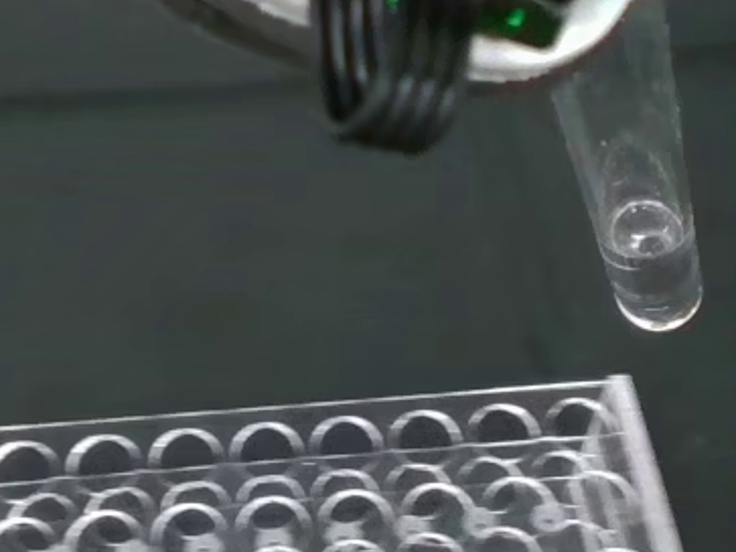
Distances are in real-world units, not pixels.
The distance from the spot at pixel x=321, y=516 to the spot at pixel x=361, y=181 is 15.5 cm.
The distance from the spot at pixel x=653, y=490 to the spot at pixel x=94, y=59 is 32.0 cm.
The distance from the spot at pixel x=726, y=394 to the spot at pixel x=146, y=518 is 21.7 cm.
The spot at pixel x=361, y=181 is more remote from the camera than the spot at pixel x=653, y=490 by 14.8 cm.
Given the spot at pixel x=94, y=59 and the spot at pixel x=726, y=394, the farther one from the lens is the spot at pixel x=94, y=59.
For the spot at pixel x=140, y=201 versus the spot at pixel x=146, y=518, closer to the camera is the spot at pixel x=146, y=518.
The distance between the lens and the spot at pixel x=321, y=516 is 42.5 cm.
